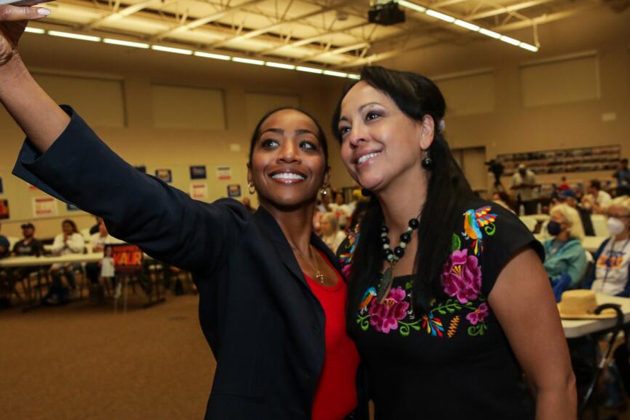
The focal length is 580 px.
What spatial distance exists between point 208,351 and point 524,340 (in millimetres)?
5106

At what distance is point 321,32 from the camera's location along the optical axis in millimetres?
16414

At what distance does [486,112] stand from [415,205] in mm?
17265

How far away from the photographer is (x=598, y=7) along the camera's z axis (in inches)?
609

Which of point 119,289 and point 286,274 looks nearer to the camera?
point 286,274

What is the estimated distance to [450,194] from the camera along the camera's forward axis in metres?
1.37

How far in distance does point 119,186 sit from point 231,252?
1.07ft

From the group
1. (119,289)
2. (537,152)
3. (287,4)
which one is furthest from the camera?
(537,152)

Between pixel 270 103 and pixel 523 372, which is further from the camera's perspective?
pixel 270 103

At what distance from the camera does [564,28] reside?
1619 centimetres

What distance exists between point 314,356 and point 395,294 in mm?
258

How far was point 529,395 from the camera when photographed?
1.37 meters

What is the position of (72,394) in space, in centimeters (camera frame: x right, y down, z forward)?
(-198, 151, 477)

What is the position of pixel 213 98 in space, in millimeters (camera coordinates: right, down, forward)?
(-3125, -3440, 17786)

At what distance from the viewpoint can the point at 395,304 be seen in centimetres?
132

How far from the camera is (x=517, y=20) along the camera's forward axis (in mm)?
16704

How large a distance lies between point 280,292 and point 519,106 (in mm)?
17253

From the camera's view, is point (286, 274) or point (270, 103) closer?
point (286, 274)

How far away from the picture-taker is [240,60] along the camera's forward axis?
49.8 feet

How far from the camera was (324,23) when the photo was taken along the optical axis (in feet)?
49.2

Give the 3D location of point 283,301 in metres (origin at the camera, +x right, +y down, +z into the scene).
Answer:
(-0.07, 0.19, 1.20)

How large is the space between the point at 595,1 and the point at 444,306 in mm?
15716

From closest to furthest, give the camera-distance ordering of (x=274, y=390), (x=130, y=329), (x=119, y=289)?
(x=274, y=390), (x=130, y=329), (x=119, y=289)
